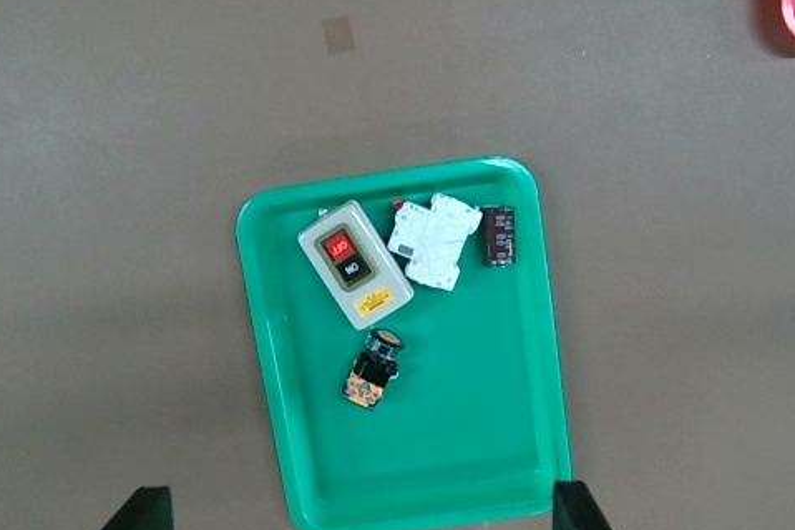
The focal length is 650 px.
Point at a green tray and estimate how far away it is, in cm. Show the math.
Pixel: (462, 444)
Opposite edges: (381, 173), (432, 527)
Size in the image = sqrt((432 - 381)**2 + (527 - 173)**2) = 358 px
Physical size ~ 32.9 cm
Depth = focal length * physical size / size in the image = 650 * 32.9 / 358 = 59.7 cm
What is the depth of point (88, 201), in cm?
58.0
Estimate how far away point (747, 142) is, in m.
0.574
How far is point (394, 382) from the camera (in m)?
0.604
